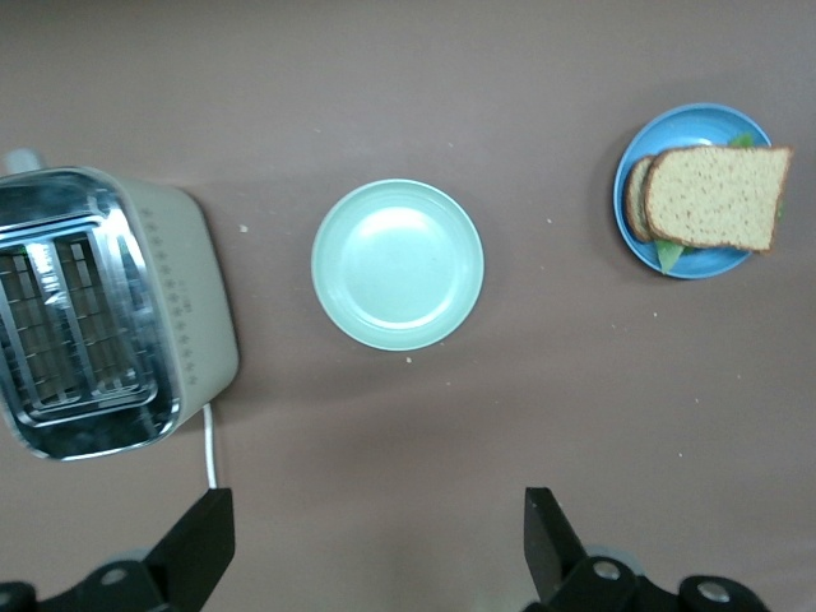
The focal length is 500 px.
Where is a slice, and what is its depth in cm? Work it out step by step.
Location: (712, 196)
Edges: (644, 199), (780, 199)
Size in the image = 780 - 644 = 136 px
Real size ≈ 14.1 cm
Depth = focal length · real size / size in the image = 500 · 14.1 / 136 = 51.8 cm
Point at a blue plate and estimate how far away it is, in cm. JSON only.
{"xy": [695, 124], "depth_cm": 57.6}
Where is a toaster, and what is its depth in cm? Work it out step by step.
Location: (117, 337)
Edges: (119, 177), (119, 450)
Size in the image = 450 - 177 = 273 px
Real size ≈ 23.8 cm
Depth = focal length · real size / size in the image = 500 · 23.8 / 273 = 43.6 cm
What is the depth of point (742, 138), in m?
0.544
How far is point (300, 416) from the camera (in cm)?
62.1
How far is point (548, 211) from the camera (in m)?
0.593
